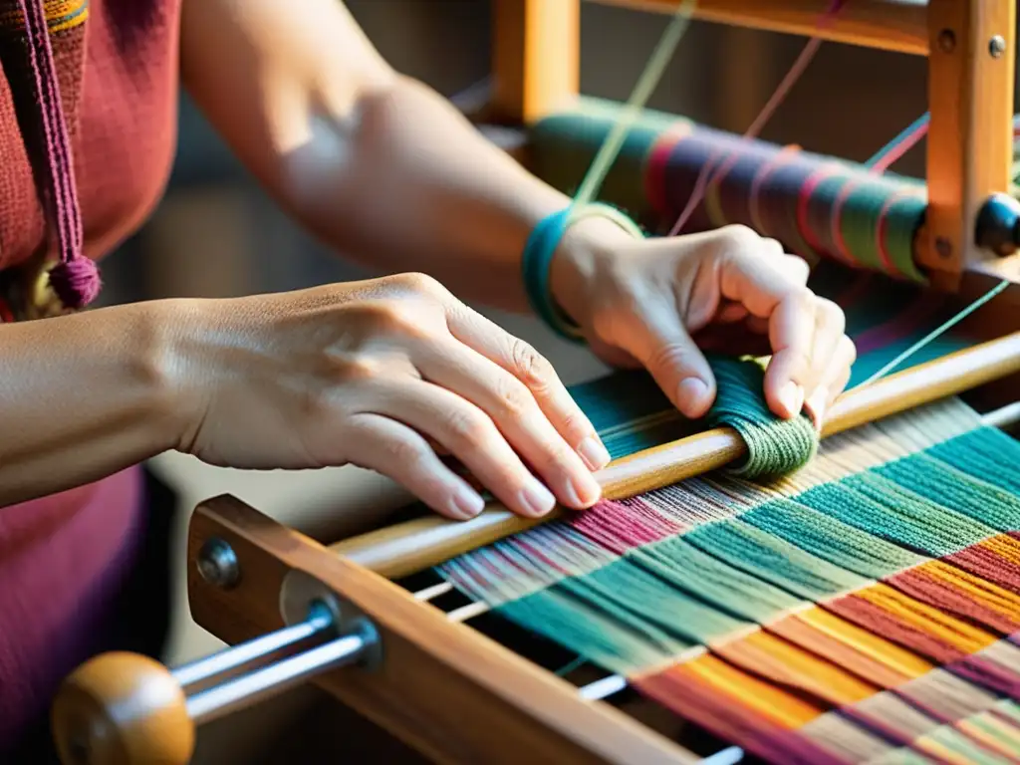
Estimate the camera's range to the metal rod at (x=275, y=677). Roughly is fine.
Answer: That's 25 in.
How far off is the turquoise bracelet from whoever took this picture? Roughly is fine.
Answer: About 37 in.
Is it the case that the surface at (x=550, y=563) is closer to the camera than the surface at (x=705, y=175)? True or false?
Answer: true
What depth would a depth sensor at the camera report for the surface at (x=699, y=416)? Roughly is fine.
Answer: Somewhere near 33 in.
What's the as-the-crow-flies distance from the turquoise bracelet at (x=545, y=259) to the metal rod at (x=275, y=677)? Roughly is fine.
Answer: I'd say 13 in.
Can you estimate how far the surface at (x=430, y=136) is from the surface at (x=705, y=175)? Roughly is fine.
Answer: Estimated: 6 in.
